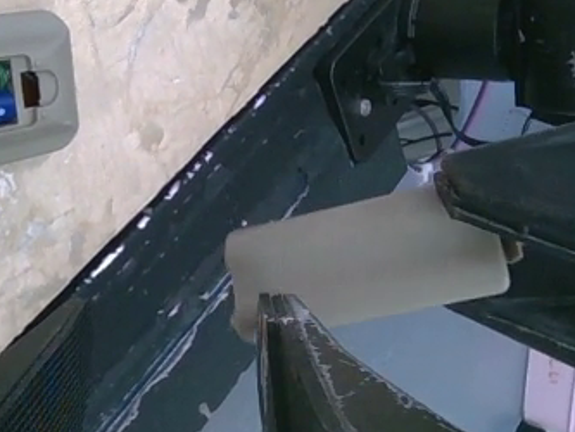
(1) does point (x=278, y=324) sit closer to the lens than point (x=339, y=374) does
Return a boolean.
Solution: False
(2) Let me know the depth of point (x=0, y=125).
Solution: 23.2cm.
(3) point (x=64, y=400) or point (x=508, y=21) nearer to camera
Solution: Point (x=64, y=400).
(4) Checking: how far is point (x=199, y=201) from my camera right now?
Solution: 34.2cm.
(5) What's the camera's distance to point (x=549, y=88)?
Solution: 38.3cm.
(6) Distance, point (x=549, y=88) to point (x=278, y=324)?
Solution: 30.1cm.
